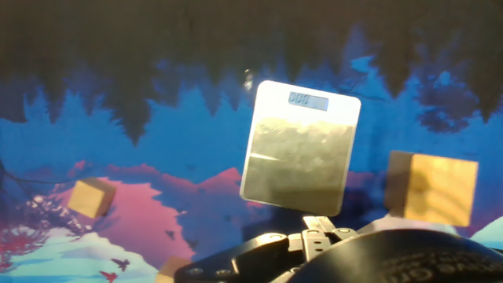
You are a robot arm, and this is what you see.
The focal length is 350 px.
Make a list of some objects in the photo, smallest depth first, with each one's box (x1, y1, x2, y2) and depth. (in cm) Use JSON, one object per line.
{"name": "wooden block", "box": [384, 151, 478, 226], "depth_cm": 32.1}
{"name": "wooden block", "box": [68, 178, 116, 219], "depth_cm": 35.3}
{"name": "silver digital scale", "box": [240, 81, 361, 216], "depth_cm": 36.8}

